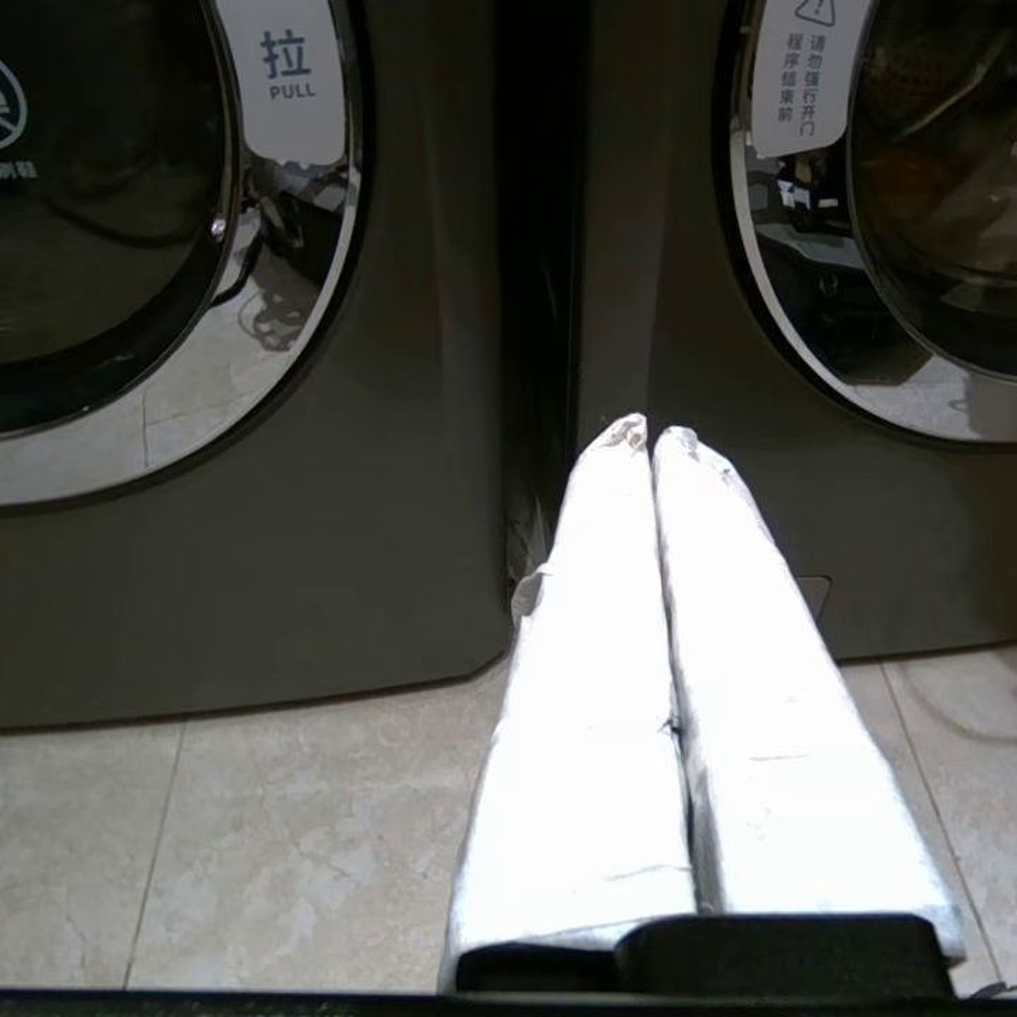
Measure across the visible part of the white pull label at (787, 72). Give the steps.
True span ≈ 5.5 cm
Edge pixels: (754, 67), (850, 84)
Span in pixels = √((850 − 754)² + (84 − 67)²) = 97 px
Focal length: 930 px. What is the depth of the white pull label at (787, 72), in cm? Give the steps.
Depth = focal length × true span ÷ span in pixels = 930 × 5.5 ÷ 97 = 52.7 cm
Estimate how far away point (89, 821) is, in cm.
80.0
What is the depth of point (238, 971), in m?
0.72
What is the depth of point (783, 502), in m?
0.74
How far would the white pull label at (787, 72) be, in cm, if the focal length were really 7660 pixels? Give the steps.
Depth = focal length × true span ÷ span in pixels = 7660 × 5.5 ÷ 97 = 434.3 cm
